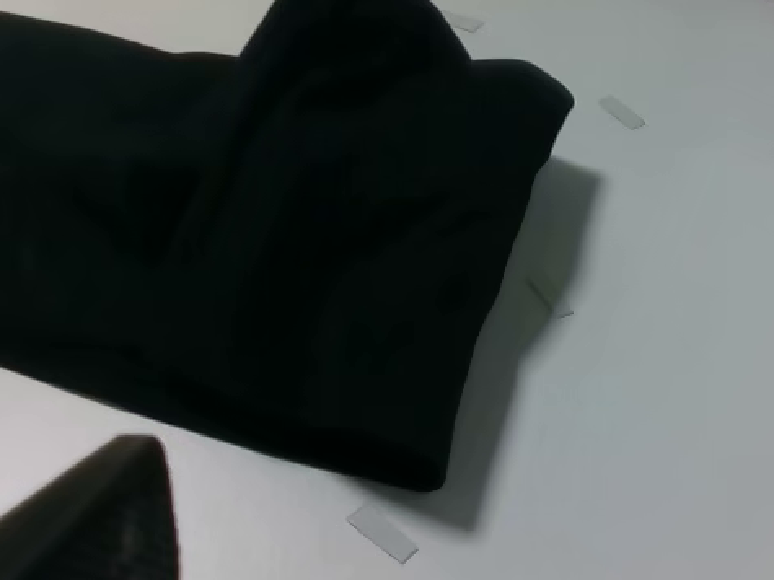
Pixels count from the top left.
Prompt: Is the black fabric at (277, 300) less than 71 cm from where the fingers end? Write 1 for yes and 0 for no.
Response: 1

